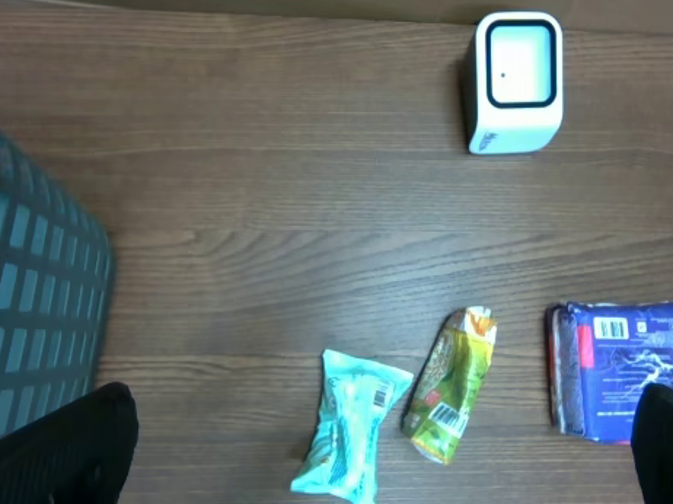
**Question:** If the goal is to get the white barcode scanner seen at x=512, y=69 nearer the photo's vertical midline, should I tap its right or left side?
**Answer:** right

**Question:** Which way in the image would the white barcode scanner seen at x=512, y=69 need to slide to cover the teal packet seen at x=366, y=385, left or right?
**Answer:** left

